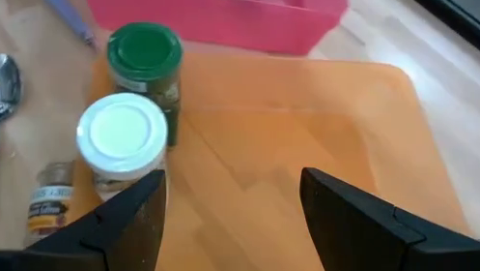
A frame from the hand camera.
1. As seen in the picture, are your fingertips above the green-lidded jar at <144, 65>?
No.
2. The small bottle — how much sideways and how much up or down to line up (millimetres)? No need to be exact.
Left 115 mm, down 61 mm.
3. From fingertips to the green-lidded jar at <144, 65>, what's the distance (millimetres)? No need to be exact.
101 mm.
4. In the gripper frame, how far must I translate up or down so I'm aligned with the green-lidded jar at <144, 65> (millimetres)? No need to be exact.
Up 29 mm.
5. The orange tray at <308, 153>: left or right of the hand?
Right.
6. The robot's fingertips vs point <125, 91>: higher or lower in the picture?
Lower.
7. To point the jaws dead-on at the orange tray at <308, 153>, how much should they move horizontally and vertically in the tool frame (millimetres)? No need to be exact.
Right 78 mm, down 64 mm.
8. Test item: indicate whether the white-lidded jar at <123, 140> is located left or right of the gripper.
Left.
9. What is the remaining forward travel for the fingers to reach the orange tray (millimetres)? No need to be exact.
168 mm.
